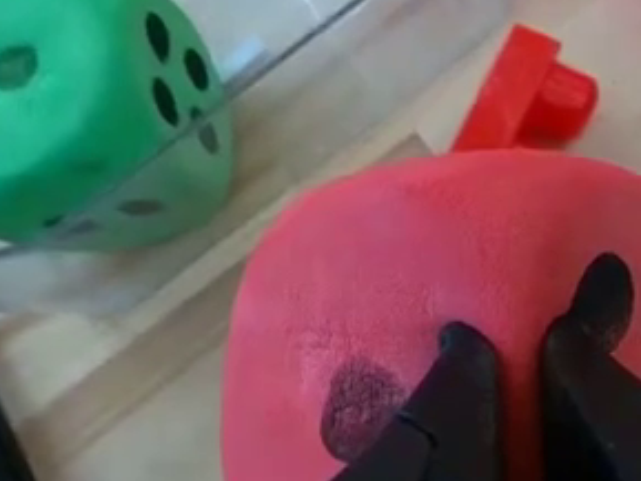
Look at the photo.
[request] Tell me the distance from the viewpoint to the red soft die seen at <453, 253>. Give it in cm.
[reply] Approximately 10.4 centimeters.
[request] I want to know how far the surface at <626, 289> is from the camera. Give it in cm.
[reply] Approximately 10.8 centimeters.
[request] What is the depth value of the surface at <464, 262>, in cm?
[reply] Approximately 10.3 centimeters.
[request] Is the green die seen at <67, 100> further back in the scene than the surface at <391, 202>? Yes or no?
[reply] Yes.
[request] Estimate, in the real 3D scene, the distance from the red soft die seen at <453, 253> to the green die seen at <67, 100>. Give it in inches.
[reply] Approximately 6.5 inches.
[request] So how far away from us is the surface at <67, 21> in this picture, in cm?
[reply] Approximately 24.1 centimeters.
